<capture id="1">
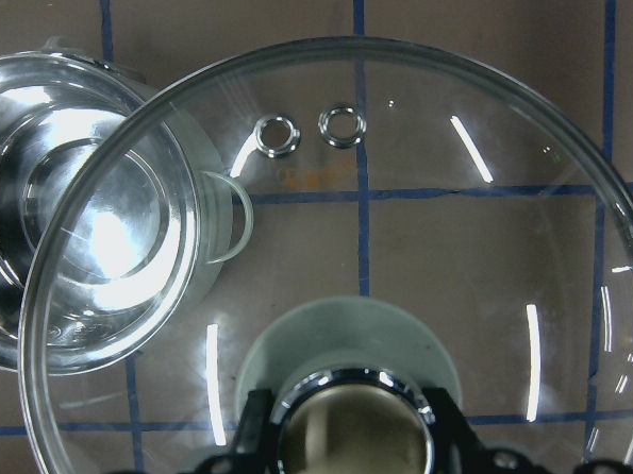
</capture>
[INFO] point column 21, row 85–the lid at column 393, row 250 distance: 35 cm.
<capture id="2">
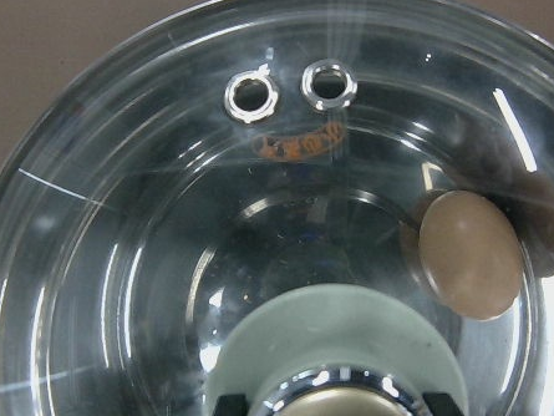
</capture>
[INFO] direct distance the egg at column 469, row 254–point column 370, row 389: 13 cm.
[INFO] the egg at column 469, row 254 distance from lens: 24 cm.
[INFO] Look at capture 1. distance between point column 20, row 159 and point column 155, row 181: 14 cm.
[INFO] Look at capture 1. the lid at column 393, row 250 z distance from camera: 49 cm.
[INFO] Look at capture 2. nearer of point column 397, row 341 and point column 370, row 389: Point column 370, row 389.
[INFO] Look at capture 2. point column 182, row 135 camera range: 22 cm.
